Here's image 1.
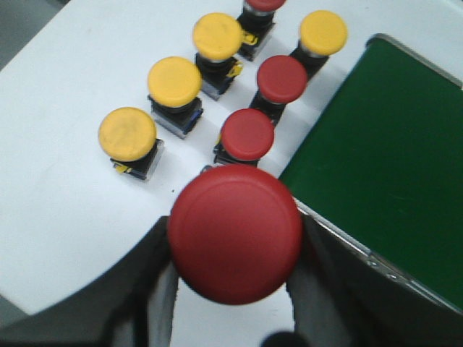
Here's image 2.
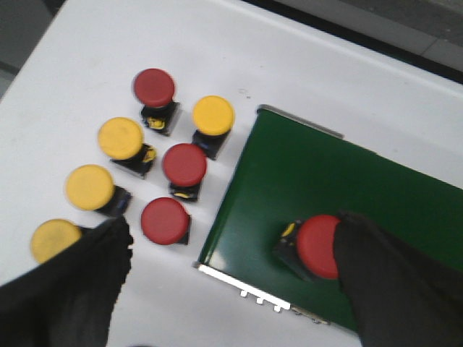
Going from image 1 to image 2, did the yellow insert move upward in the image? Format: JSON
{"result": "no"}

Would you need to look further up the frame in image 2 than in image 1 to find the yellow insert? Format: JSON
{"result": "no"}

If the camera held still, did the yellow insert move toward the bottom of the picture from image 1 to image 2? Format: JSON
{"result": "yes"}

